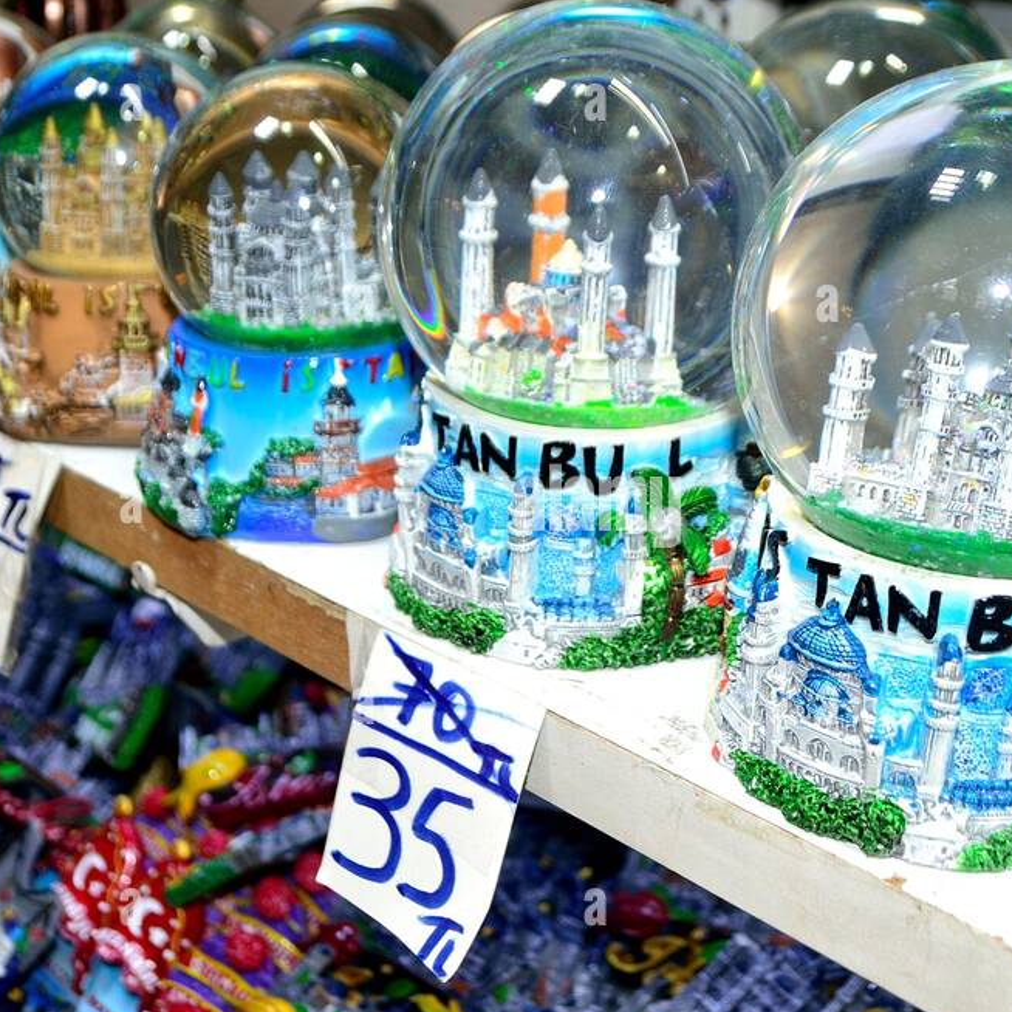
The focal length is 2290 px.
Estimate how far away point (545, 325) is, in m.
0.410
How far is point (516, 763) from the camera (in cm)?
39.2
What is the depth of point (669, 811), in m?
0.379
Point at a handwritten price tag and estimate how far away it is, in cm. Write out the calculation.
Pixel: (427, 800)
Opposite edges: (430, 972), (438, 659)
Apparent size = √((438 - 430)² + (972 - 659)²) = 313 px
Physical size ≈ 5.5 cm
Distance from the camera = focal length · physical size / apparent size = 2290 · 5.5 / 313 = 40.2 cm
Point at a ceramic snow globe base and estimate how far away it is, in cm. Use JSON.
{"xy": [952, 695], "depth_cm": 35.2}
